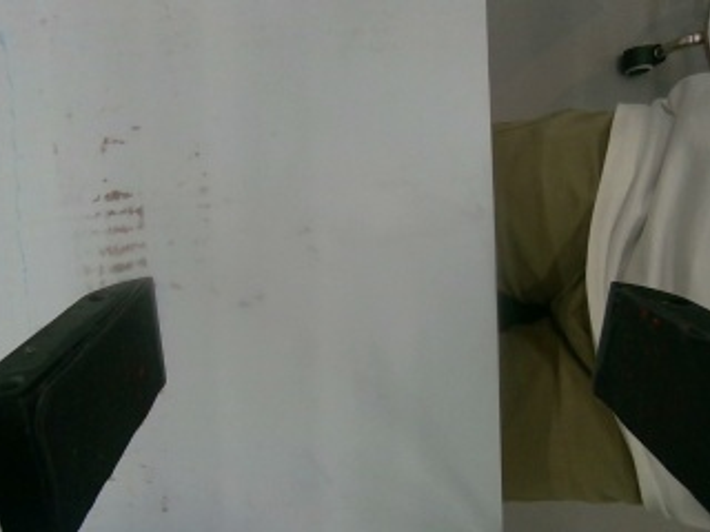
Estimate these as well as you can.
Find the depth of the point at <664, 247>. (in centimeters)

37.2 cm.

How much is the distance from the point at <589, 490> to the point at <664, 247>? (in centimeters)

20.3 cm.

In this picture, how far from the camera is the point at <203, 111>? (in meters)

0.295 m.

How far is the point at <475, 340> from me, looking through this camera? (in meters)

0.318 m.

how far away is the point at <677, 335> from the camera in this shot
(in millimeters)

77 mm.

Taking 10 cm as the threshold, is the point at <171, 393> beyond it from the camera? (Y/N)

Y.

